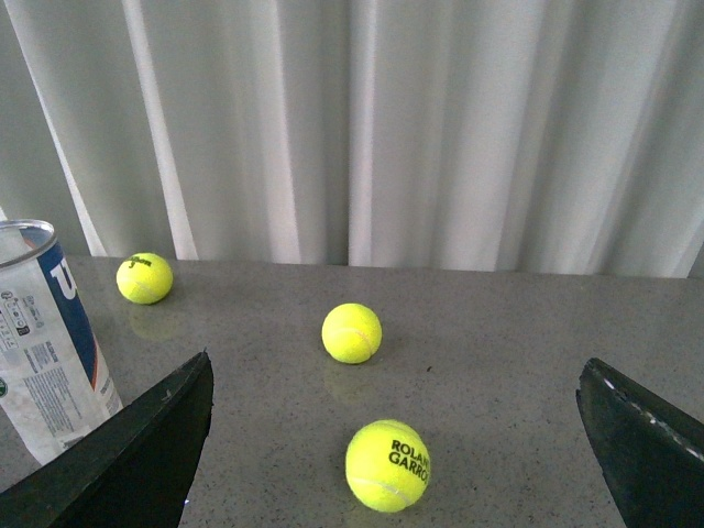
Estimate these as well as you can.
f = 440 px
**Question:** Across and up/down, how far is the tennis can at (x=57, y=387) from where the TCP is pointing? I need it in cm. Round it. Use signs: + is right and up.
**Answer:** [-23, -17]

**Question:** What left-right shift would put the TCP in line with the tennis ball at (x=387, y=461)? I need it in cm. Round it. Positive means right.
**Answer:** 2

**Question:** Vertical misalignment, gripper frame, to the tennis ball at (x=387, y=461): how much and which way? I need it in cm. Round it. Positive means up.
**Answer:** -22

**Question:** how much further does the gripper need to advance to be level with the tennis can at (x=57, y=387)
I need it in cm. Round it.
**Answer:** 16

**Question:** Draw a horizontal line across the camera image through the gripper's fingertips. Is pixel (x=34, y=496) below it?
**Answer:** yes

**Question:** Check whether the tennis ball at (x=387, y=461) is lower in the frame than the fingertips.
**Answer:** yes

